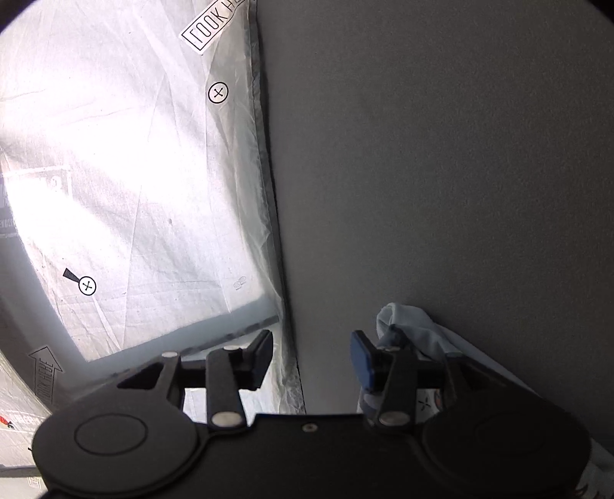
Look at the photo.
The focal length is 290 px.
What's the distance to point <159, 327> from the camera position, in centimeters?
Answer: 37.0 cm
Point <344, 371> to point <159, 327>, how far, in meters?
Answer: 0.269 m
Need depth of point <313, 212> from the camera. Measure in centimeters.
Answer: 28.7 cm
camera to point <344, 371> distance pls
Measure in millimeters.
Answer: 337 mm
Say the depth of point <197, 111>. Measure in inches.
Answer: 11.9 in
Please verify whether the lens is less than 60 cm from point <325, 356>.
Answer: yep
